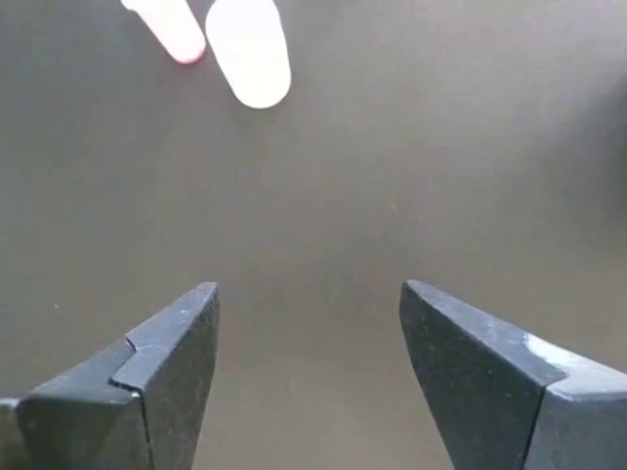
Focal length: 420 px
1. How far away does the surface at x=497, y=364 sit from the point where this was shot? Round it.
It's 3 in away.
2. Compare the depth of the surface at x=82, y=287 and the surface at x=530, y=404; which is closer to the camera?
The surface at x=530, y=404 sits closer.
3. At what distance from the camera does the surface at x=504, y=240 appear? Round it.
Around 9 in.
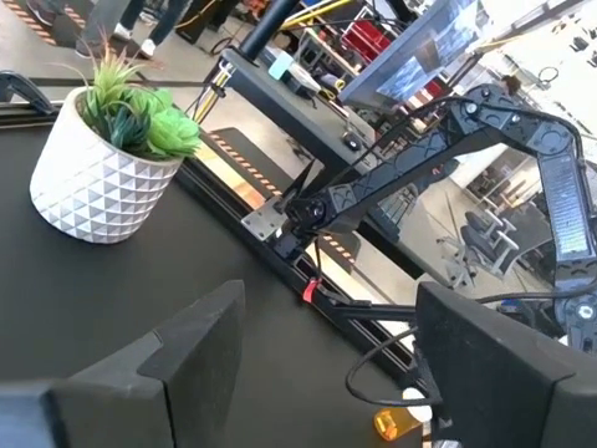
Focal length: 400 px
4. How far away does the surface at x=511, y=356 sit from the point where this was shot? Round it.
It's 3 in away.
5. Compare the depth of the surface at x=282, y=86 and the surface at x=541, y=79; which is closer to the camera?
The surface at x=282, y=86 sits closer.
6. At what distance from the camera does the surface at x=511, y=336 appear? Round it.
Around 3 in.
